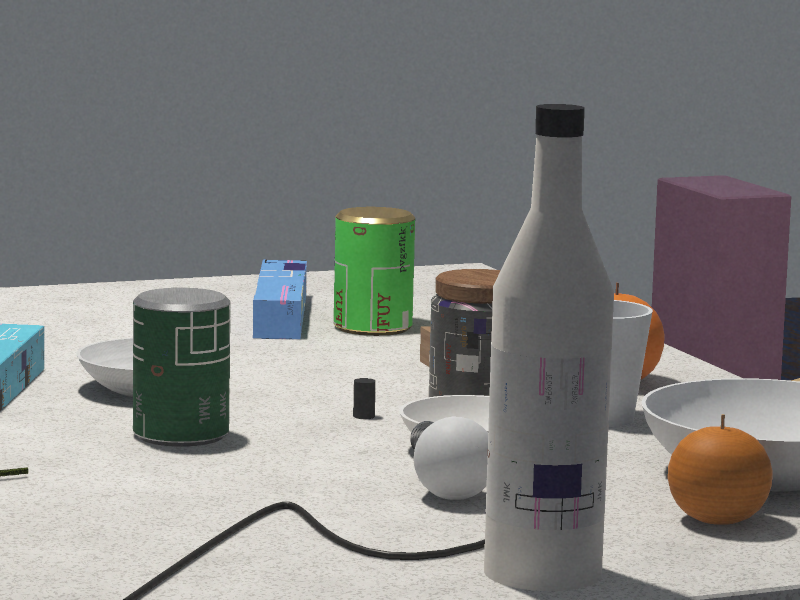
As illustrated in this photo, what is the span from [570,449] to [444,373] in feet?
1.509

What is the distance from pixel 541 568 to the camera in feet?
5.011

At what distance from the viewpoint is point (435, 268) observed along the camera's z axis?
2587 mm

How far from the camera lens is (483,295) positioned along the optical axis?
1.946 m

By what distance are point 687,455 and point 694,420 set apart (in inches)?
8.07

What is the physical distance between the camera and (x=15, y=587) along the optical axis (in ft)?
4.959

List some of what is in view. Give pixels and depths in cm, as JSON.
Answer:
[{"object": "bulb", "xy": [451, 457], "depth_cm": 169.5}, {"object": "box", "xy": [280, 300], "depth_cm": 222.0}]

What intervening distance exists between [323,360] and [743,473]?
0.584 meters

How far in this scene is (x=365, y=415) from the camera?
6.382ft

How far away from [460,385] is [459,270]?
0.340ft

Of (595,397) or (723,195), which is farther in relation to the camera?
(723,195)

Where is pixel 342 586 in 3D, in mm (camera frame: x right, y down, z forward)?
(-36, 180, 1529)

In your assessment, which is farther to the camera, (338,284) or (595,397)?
(338,284)

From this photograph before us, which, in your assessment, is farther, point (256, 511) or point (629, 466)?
point (629, 466)

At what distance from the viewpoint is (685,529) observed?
1669mm

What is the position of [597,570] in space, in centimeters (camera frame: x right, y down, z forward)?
(12.6, 17.2, 154.8)

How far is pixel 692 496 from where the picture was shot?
1.659 metres

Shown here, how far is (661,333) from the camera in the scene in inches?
81.32
